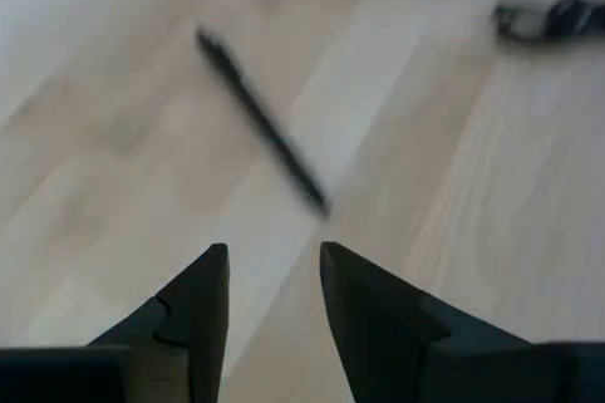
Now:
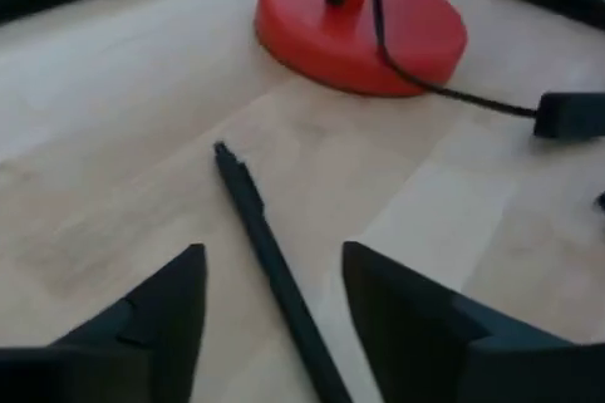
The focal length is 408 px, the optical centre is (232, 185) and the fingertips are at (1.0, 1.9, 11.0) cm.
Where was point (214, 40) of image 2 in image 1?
out of view
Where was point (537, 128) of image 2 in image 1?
out of view
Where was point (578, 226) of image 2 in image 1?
[473, 36]
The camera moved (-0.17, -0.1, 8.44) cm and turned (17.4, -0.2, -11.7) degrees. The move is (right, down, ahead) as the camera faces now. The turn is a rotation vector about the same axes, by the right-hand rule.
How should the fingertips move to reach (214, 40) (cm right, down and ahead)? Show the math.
In image 1: out of view, so can't triangulate
Estimated depth ≈ 28.2 cm
Right of the camera = (x − centre x) × depth / focal length = (214 − 232) × 28.2 / 408 = -1.2 cm
Down from the camera = (y − centre y) × depth / focal length = (40 − 185) × 28.2 / 408 = -10.0 cm
From the fingertips = (right, down, depth) − fingertips = (-1.2, -10.0, 28.2) − (1.0, 1.9, 11.0) = (-2.2, -11.9, 17.2) cm
If I closed now, would that point be between the fingertips? no
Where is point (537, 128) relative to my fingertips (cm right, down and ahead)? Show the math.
In image 1: out of view, so can't triangulate
Estimated depth ≈ 23.5 cm
Right of the camera ≈ 17.8 cm
Down from the camera ≈ -3.3 cm
From the fingertips = (right, down, depth) − fingertips = (17.8, -3.3, 23.5) − (1.0, 1.9, 11.0) = (16.8, -5.2, 12.5) cm
If I closed now, would that point be between the fingertips? no
